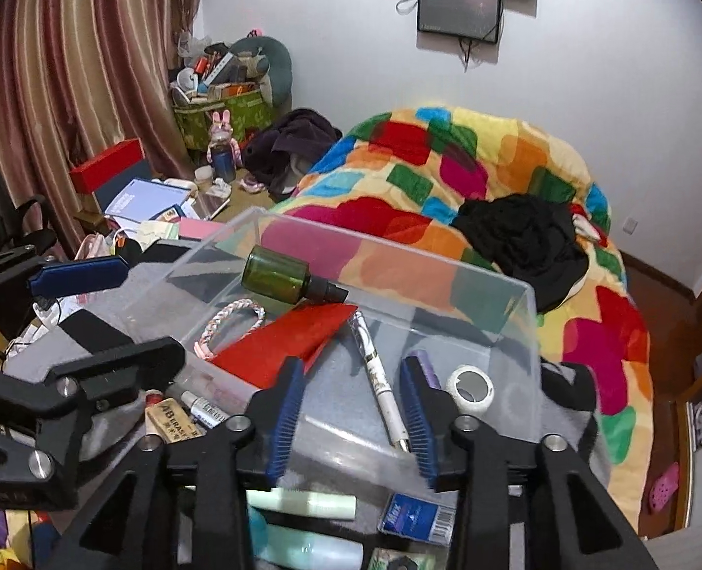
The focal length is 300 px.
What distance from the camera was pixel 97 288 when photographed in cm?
12.2

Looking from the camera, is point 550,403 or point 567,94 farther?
point 567,94

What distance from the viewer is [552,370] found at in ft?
0.712

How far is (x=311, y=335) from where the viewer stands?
23.3cm

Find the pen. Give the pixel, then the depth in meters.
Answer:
(380, 378), 0.212 meters

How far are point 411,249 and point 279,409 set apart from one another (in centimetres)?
17.7

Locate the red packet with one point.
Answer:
(286, 349)

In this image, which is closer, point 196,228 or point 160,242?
point 160,242

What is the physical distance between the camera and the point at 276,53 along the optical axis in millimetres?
1360

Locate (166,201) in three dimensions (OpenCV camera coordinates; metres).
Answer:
(-0.532, -0.246, 0.742)

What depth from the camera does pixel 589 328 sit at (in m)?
0.394

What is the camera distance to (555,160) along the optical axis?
0.624 m

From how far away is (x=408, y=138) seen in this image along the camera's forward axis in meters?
0.705

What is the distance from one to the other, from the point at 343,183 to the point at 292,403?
59.5 centimetres

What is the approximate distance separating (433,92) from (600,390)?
5.063 ft

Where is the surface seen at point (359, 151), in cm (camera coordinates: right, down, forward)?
(2.3, -33.7, 71.6)

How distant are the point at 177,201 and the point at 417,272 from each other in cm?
78.8

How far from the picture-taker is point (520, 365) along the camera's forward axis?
171mm

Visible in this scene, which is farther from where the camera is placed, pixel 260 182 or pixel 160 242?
pixel 260 182
